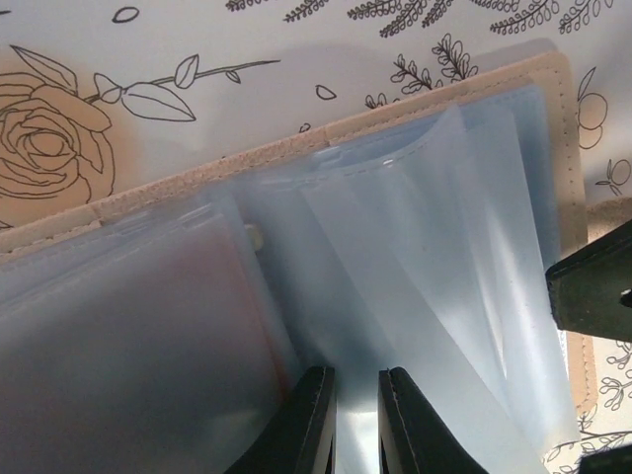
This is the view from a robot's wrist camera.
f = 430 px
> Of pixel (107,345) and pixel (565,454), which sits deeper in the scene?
pixel (565,454)
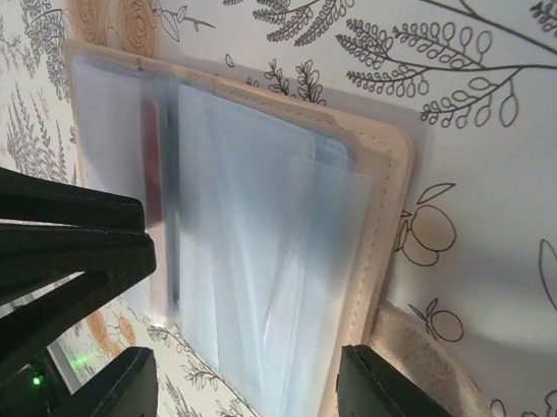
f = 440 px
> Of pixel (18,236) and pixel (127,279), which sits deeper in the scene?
pixel (127,279)
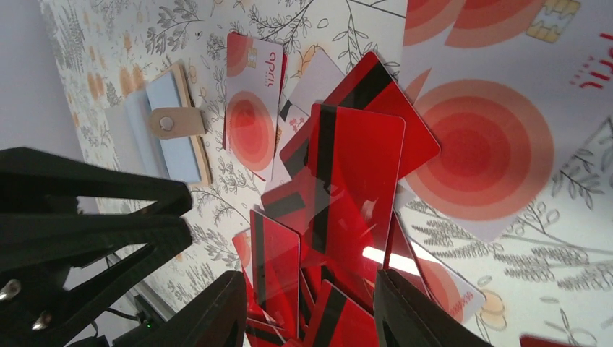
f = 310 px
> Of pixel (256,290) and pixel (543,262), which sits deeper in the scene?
pixel (256,290)
